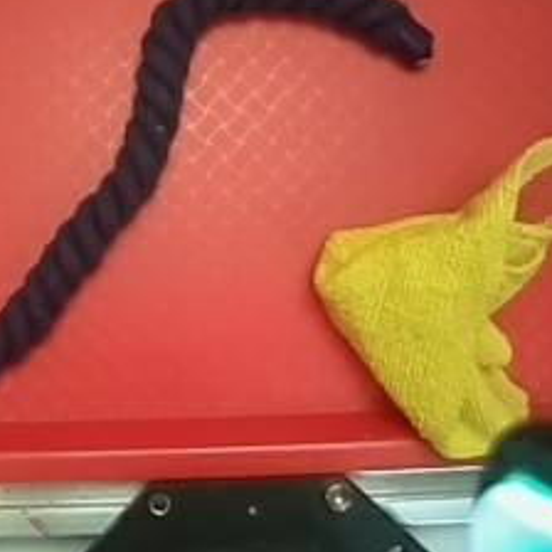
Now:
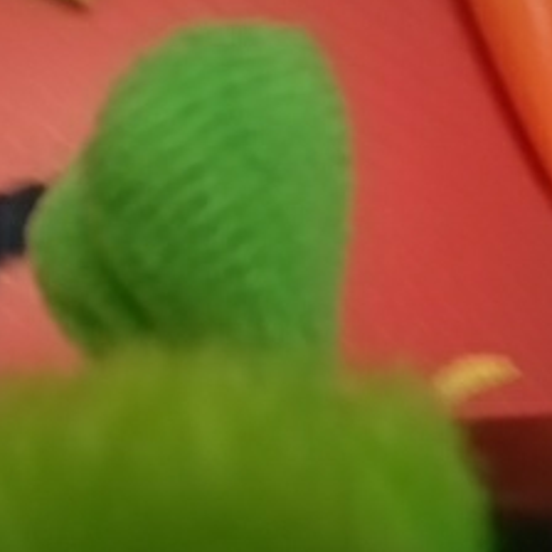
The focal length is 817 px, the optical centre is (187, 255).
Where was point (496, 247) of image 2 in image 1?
out of view
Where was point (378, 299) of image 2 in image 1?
[503, 117]
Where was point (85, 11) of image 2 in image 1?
out of view
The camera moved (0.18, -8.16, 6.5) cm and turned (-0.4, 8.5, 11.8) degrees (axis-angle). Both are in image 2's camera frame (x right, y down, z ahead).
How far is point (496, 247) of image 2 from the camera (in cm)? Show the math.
Match in image 1: out of view, so can't triangulate
Estimated depth ~ 24.1 cm
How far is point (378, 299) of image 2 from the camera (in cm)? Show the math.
Match in image 1: (503, 117)
Lens distortion: small
Without the rotation = (503, 117) rotated by (0.4, -8.5, -11.8) degrees = (338, 70)
Shift in y = 70 - 299 = -229 px
Pixels from centre = 70 - 255 = -185 px
Depth = (focal length * move down - pixels from centre * move ahead) / shift = (817 * (-8.16) - (-185) * 6.5) / (-229) = (-6666.72 - (-1202.5)) / (-229) = -5464.22 / (-229) = 23.9 cm
